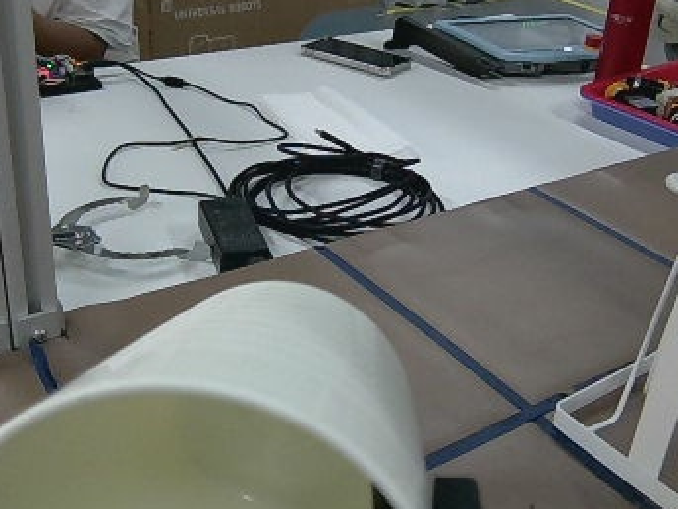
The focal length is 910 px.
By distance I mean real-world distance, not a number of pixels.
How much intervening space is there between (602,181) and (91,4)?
1.055 m

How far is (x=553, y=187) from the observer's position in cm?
86.5

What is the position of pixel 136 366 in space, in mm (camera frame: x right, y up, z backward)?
(-32, -18, -146)

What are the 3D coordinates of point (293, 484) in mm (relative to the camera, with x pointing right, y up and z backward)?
(-10, -52, -209)

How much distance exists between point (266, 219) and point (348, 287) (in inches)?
9.48

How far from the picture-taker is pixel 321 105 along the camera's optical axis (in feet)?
3.963

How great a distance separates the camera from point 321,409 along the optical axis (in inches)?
5.45

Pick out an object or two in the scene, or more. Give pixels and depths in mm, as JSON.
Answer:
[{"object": "cup", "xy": [189, 500], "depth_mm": 206}]

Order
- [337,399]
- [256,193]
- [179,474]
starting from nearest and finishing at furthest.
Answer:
[337,399] < [179,474] < [256,193]

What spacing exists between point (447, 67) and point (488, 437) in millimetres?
941

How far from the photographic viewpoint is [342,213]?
93.2 centimetres

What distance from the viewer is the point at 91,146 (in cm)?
105.9

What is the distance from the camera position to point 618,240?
2.547ft

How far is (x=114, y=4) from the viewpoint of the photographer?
5.311 feet

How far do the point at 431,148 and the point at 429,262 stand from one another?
16.30 inches

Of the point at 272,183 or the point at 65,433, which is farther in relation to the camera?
the point at 272,183

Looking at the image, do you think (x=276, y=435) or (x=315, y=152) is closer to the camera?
(x=276, y=435)

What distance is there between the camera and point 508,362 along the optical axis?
0.617 m
